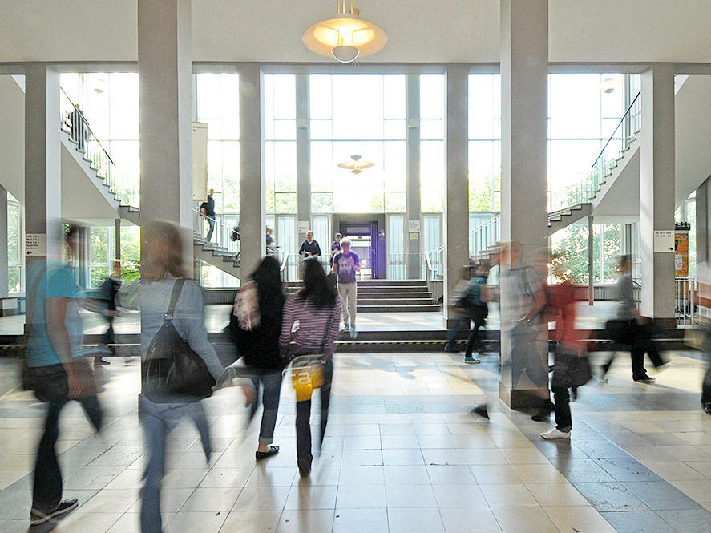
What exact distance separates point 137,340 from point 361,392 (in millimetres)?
4469

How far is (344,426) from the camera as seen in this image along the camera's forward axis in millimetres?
4642

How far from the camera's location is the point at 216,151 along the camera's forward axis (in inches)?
756

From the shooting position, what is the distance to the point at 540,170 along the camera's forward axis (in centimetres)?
536

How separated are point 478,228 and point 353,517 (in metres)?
12.6

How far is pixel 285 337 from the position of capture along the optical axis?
11.8 feet

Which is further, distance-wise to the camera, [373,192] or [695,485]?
[373,192]

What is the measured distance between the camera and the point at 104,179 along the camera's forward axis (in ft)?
39.8

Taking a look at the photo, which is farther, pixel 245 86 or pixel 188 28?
pixel 245 86

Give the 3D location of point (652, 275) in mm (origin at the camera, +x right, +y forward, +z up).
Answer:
(5061, 8690, -151)

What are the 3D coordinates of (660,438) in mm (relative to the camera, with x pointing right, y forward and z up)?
(2540, 4236, -1434)

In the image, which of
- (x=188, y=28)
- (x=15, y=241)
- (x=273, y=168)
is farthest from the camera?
(x=273, y=168)

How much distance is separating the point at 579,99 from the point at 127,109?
16.6 m

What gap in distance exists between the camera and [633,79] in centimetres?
1762

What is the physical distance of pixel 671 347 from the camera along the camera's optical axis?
855cm

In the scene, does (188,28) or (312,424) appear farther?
(188,28)

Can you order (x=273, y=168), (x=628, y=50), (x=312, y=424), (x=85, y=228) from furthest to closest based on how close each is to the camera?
1. (x=273, y=168)
2. (x=628, y=50)
3. (x=312, y=424)
4. (x=85, y=228)

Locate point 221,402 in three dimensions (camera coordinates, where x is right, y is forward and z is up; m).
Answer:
(-1.44, 5.54, -1.47)

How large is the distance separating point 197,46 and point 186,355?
6.96 m

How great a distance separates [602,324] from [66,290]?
31.8 feet

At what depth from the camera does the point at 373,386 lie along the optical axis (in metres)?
6.15

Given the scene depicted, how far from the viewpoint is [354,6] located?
6837 mm

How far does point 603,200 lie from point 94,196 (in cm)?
1185
